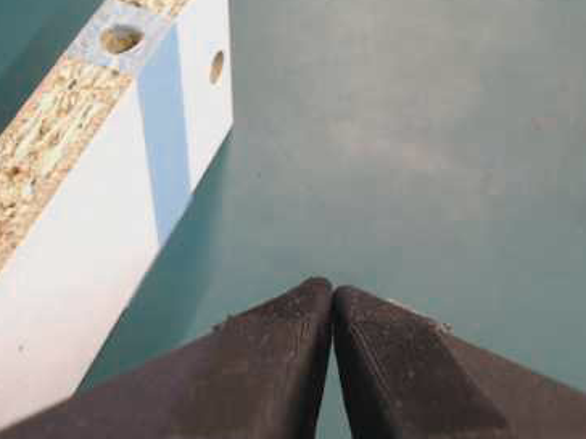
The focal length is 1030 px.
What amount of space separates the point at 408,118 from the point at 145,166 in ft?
0.257

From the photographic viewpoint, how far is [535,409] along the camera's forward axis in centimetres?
8.9

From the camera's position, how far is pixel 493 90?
0.266 meters

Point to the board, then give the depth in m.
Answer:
[70, 256], 0.188 m

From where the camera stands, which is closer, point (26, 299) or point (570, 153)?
point (26, 299)

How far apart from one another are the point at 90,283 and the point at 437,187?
0.089 meters

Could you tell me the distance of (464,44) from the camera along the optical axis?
0.907 feet

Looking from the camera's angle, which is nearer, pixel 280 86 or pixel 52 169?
pixel 52 169

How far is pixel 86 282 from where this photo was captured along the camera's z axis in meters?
0.199

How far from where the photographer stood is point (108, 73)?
193 millimetres

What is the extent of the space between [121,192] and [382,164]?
2.90 inches

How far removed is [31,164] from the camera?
0.179 m

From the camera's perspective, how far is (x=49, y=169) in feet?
0.586

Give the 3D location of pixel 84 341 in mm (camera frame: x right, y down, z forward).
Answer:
(-42, 25, 207)

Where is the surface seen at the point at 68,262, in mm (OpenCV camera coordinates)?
(-41, 8, 188)

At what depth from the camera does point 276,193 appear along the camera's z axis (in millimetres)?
244

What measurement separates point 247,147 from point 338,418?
0.253 ft
